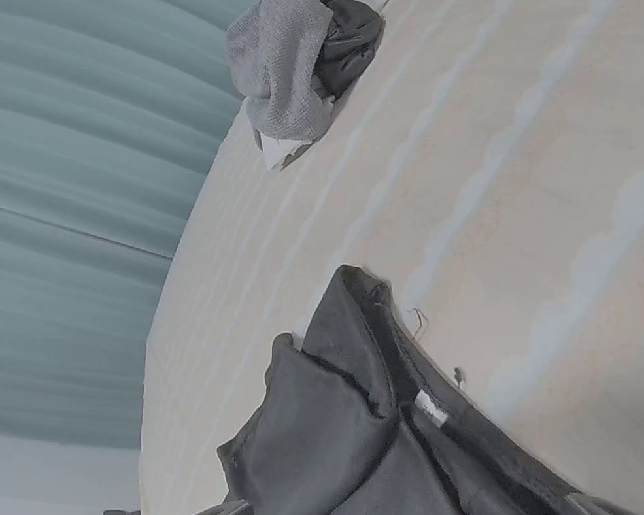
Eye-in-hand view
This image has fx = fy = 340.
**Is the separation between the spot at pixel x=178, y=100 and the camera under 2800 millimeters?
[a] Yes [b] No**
[a]

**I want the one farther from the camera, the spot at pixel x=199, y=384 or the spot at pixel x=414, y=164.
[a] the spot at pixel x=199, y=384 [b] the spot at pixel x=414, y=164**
[a]

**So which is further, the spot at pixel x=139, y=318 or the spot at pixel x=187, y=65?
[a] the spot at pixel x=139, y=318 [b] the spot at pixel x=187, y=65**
[a]

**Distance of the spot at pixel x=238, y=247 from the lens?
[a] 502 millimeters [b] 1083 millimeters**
[a]

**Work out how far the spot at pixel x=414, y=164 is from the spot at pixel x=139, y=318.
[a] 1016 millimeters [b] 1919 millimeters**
[b]

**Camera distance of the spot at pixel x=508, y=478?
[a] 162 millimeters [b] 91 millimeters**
[b]

